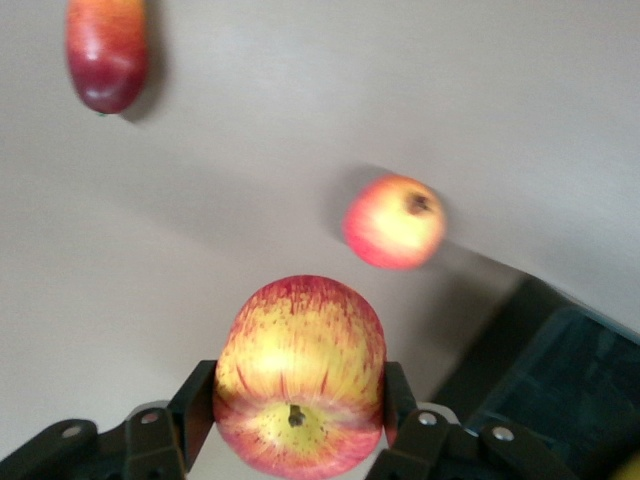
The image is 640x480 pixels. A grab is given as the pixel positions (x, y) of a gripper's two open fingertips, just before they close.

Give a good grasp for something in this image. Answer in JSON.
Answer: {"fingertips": [[338, 218], [448, 225]]}

